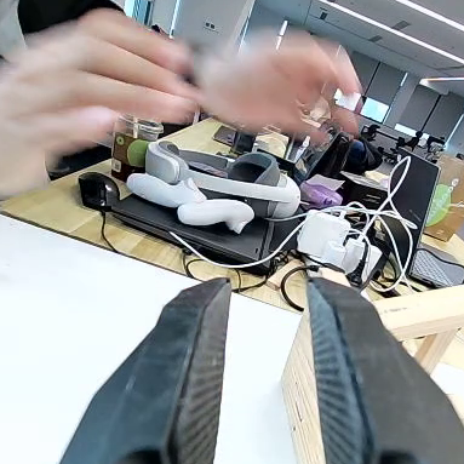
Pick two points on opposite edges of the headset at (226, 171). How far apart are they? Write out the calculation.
Physical size: about 29.8 cm
Endpoints: (151, 144), (299, 199)
Apparent size = sqrt((299 - 151)^2 + (199 - 144)^2) = 158 px
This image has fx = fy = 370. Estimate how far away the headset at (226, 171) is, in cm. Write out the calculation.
Distance = focal length * physical size / apparent size = 370 * 29.8 / 158 = 69.8 cm
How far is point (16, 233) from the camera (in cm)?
47.4
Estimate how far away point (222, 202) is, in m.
0.630
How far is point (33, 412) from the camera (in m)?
0.282
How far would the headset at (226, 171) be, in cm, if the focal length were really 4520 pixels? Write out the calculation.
Distance = focal length * physical size / apparent size = 4520 * 29.8 / 158 = 852.5 cm
